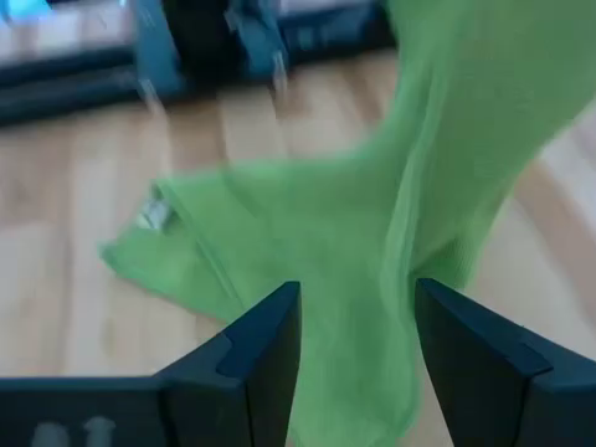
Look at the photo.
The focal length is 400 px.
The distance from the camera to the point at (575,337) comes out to 21.4 cm.
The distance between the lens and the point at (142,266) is 26.4 cm.
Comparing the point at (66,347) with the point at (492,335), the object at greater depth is the point at (66,347).
